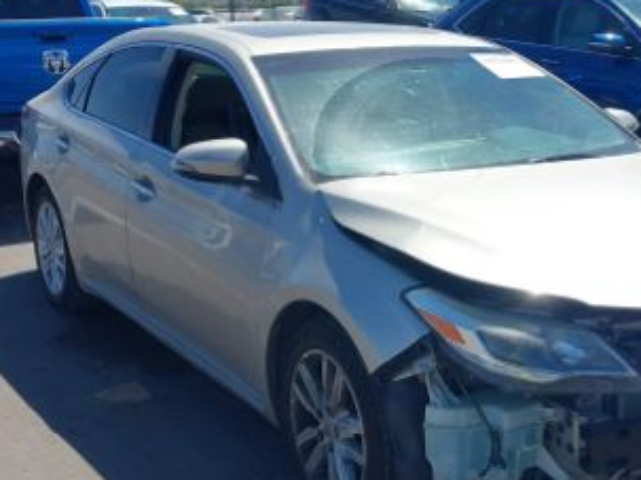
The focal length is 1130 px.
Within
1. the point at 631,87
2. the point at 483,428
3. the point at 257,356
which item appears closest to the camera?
the point at 483,428

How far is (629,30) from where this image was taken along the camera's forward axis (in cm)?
889

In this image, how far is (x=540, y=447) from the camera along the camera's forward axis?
331 centimetres

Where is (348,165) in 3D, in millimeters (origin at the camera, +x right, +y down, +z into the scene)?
(102, -271, 4165)

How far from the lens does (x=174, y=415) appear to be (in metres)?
4.99

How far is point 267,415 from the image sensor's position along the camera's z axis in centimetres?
421

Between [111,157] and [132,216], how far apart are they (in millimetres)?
407

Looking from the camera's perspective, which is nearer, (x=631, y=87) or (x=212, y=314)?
(x=212, y=314)

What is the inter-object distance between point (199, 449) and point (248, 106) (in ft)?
4.56

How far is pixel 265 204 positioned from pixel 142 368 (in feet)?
5.75

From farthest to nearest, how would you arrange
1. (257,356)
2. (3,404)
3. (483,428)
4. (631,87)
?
(631,87)
(3,404)
(257,356)
(483,428)

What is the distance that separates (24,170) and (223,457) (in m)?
2.92

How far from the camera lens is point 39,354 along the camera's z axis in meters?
5.88

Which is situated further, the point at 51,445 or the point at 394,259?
the point at 51,445

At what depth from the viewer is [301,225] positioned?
12.9 feet

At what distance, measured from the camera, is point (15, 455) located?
4.64 m

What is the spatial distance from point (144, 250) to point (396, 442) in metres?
1.98

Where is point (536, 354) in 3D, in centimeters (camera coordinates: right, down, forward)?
(62, 33, 321)

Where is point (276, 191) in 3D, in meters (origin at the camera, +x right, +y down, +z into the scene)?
(-0.16, -0.17, 4.11)

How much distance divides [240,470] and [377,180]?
1268mm

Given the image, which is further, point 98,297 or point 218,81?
point 98,297

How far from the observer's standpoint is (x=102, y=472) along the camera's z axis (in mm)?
4451

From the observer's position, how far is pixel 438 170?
4260 millimetres
